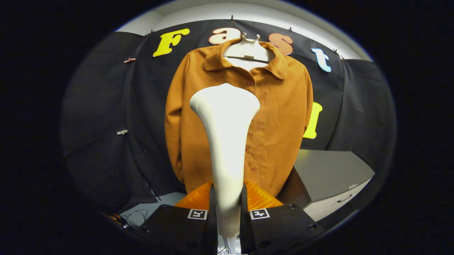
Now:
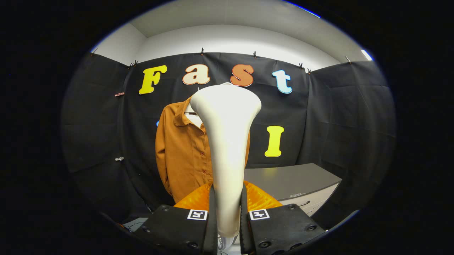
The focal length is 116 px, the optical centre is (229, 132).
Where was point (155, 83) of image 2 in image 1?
[174, 44]
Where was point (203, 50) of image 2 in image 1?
[232, 17]
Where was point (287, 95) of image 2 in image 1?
[327, 73]
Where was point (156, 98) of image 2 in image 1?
[174, 59]
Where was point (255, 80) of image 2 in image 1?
[295, 50]
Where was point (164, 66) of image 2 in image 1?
[186, 29]
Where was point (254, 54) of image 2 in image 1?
[289, 29]
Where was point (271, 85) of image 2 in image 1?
[311, 59]
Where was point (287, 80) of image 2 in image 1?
[326, 59]
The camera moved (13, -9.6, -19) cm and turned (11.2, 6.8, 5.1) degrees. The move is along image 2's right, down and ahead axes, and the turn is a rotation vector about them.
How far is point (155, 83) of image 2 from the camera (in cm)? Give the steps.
Match in image 1: (174, 44)
Lens distortion: too large to triangulate
Depth by eye ≈ 81.5 cm
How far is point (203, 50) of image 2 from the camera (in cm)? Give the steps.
Match in image 1: (232, 17)
Lens distortion: too large to triangulate
Depth by eye ≈ 85.9 cm
